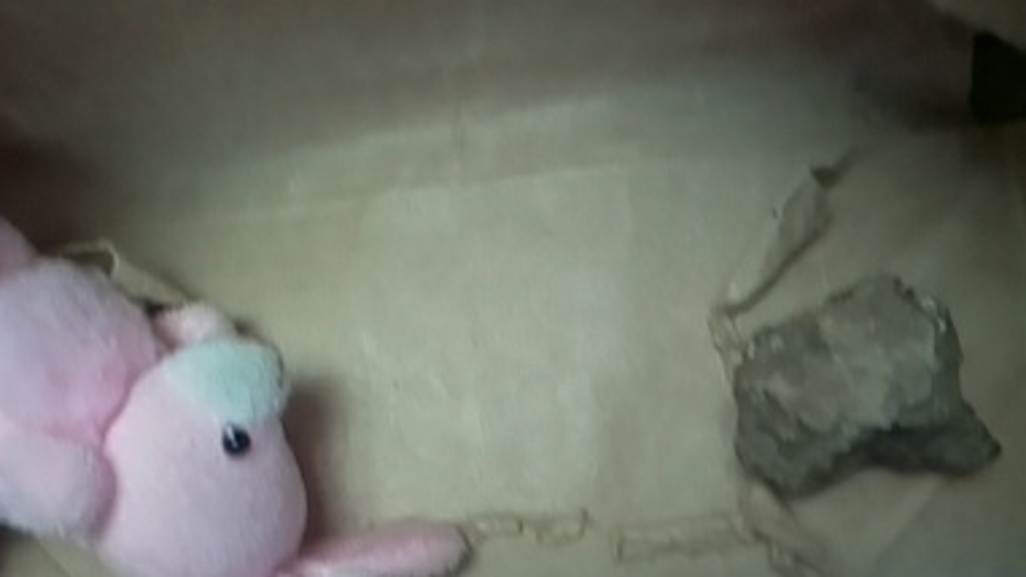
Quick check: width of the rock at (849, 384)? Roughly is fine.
3 centimeters

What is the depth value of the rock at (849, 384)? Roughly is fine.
12 centimeters

